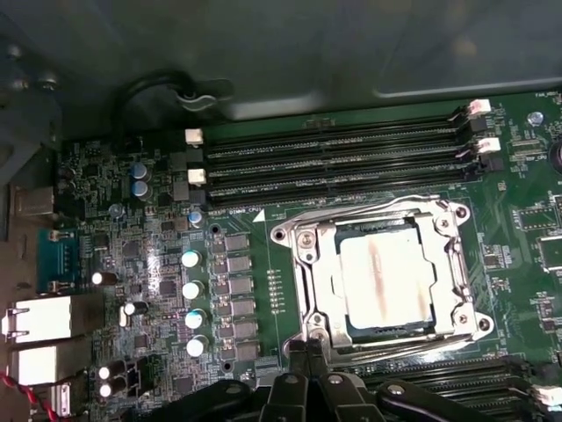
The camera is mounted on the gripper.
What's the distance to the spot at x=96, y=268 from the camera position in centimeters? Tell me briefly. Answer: 17.3 centimetres, roughly.
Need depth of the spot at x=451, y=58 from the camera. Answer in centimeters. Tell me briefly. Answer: Estimated at 15.6 centimetres.
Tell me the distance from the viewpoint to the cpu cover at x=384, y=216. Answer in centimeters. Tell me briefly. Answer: Approximately 17.4 centimetres.
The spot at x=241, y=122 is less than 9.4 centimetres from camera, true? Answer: no
